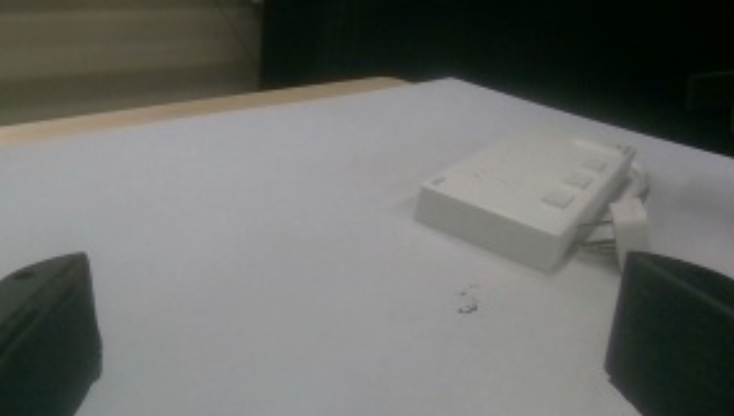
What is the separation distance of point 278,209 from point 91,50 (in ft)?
4.38

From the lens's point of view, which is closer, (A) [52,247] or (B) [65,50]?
(A) [52,247]

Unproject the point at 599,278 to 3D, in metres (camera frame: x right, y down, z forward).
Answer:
(0.128, 0.040, 0.326)

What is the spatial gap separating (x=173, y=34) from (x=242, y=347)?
154.9cm

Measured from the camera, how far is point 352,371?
0.22 metres

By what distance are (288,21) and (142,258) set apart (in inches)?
50.30

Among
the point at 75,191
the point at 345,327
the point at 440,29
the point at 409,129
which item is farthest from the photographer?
the point at 440,29

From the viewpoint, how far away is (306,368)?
0.717 ft

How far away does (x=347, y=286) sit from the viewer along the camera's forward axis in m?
0.28

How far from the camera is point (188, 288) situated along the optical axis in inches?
9.96

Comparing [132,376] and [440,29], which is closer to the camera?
[132,376]

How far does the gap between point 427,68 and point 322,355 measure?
94.8 centimetres

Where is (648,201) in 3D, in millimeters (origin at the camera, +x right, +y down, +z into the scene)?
(211, -4, 453)

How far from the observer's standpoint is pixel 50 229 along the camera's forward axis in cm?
27.8

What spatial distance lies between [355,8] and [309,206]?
0.98 metres

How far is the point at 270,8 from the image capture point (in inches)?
58.92

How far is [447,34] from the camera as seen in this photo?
1.06 metres

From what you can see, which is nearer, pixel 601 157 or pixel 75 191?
pixel 75 191

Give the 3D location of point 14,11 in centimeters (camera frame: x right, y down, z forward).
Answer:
(-83.5, -46.8, 124.6)

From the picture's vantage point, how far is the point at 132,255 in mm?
270

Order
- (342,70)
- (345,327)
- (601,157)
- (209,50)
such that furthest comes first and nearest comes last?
(209,50) → (342,70) → (601,157) → (345,327)

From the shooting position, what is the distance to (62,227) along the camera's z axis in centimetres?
28.4

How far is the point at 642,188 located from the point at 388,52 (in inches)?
31.85
